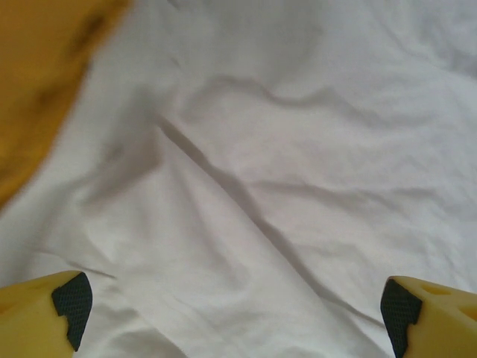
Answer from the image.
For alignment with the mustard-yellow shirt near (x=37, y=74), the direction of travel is left.
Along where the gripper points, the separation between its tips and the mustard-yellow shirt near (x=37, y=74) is 75 mm.
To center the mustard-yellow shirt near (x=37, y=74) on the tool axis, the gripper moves 94 mm to the left and 57 mm up.
